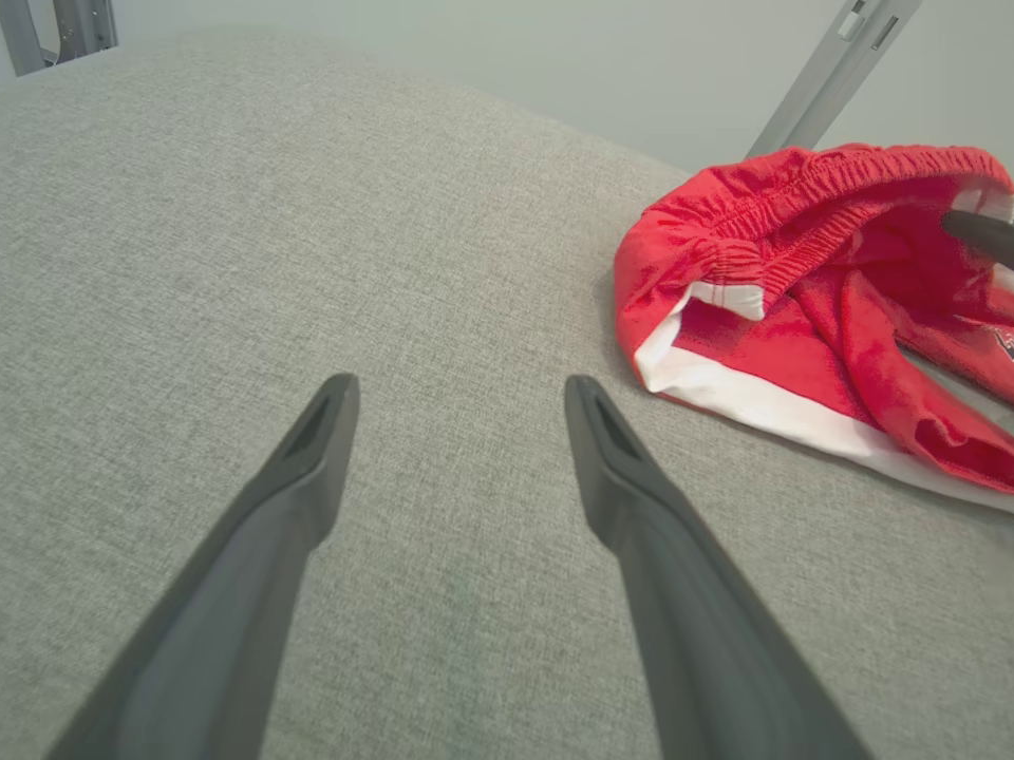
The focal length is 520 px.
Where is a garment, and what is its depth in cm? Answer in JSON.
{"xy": [837, 318], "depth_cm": 23.4}
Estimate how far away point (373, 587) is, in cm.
13.5
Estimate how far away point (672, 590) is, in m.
0.068
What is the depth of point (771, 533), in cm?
17.2
